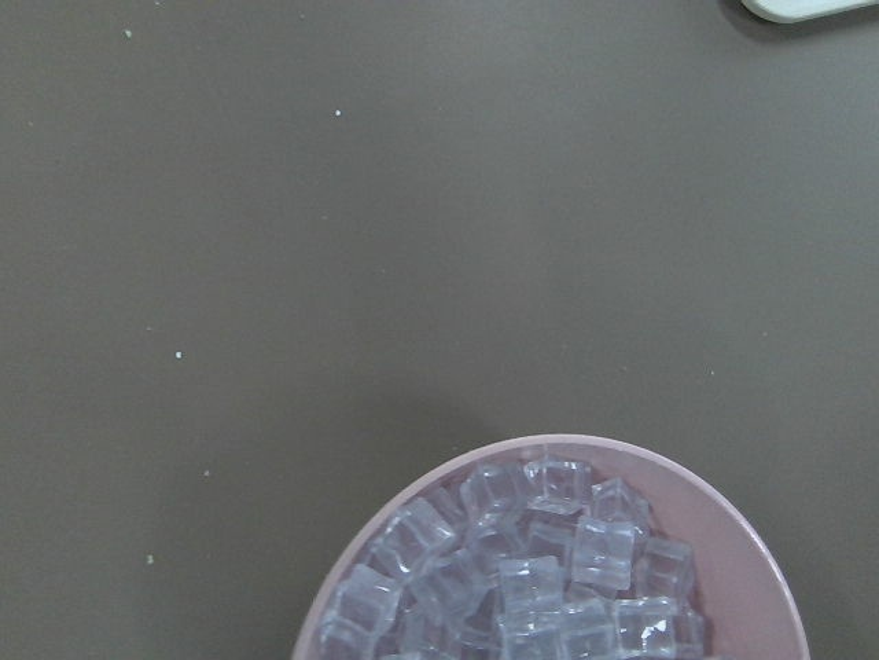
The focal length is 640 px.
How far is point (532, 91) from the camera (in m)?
0.368
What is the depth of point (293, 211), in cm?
33.7
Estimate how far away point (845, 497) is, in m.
0.362
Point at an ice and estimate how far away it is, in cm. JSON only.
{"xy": [602, 543], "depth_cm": 27.9}
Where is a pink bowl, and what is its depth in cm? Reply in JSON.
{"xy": [746, 601], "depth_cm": 28.1}
